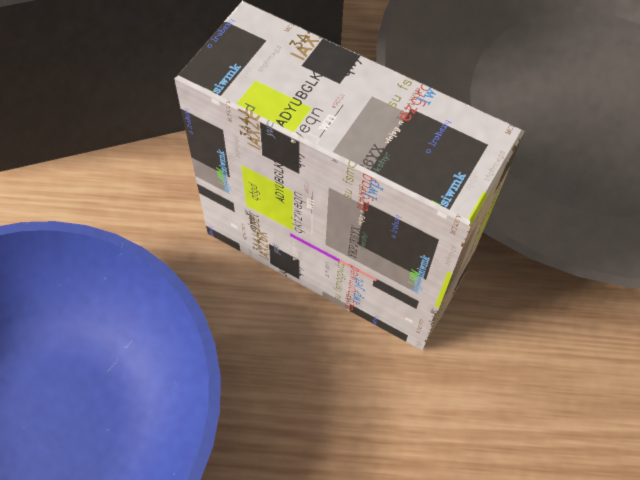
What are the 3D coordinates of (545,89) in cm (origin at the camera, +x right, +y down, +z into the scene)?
(8.1, -5.4, 28.2)

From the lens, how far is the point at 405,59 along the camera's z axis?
0.268m

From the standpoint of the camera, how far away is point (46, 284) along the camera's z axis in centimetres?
23.1

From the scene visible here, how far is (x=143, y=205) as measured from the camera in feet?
0.853

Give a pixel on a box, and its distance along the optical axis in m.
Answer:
(340, 169), 0.180 m

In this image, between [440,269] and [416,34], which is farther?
[416,34]

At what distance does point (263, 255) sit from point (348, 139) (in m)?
0.075

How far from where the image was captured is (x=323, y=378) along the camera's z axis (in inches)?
9.17

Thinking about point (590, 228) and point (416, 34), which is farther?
point (416, 34)

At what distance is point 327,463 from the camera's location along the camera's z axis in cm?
22.1

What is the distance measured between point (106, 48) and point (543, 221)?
0.143 m

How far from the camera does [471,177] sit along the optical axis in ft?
0.574

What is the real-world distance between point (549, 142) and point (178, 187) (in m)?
0.127

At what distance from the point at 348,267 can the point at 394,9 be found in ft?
0.342

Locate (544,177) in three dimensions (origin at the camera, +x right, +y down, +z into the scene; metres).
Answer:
(0.075, -0.021, 0.264)

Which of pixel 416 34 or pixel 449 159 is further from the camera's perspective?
pixel 416 34

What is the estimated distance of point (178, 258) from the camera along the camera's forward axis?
0.823 feet

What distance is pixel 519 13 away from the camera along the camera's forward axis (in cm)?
29.7
